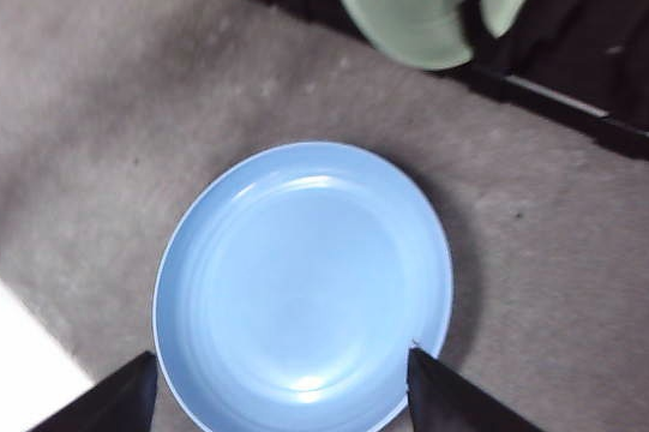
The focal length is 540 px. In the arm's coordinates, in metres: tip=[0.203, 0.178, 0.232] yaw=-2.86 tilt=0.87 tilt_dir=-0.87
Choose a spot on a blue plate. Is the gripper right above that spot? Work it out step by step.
Blue plate: at (305, 294)
Spot straight below the gripper: (445, 431)
Offset right in the image ~ -0.078 m
Offset up in the image ~ 0.084 m
Image right, in the arm's axes = (cos(yaw), sin(yaw)) = (cos(-2.86), sin(-2.86)) = (-0.961, -0.278)
Image up, in the arm's axes = (-sin(yaw), cos(yaw)) = (0.278, -0.961)
Move = offset right * image right + offset up * image up = -0.078 * (-0.961, -0.278) + 0.084 * (0.278, -0.961) = (0.098, -0.059) m
New position = tip + move = (0.203, 0.178) + (0.098, -0.059) = (0.301, 0.119) m
Distance to move = sqrt(0.098**2 + (-0.059)**2) = 0.114 m
Lined up (within 0.02 m)? 0.114 >= 0.02, so no
